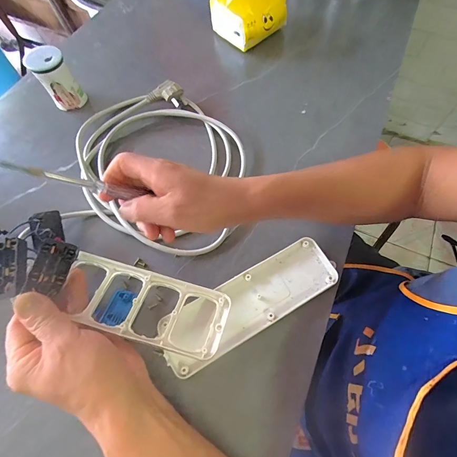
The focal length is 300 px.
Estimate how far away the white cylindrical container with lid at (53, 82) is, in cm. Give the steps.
Opposite edges: (34, 48), (81, 108)
Real size ≈ 11.7 cm
Size in pixels = √((81 − 34)² + (108 − 48)²) = 76 px
Depth = focal length × real size ÷ size in pixels = 300 × 11.7 ÷ 76 = 46.2 cm
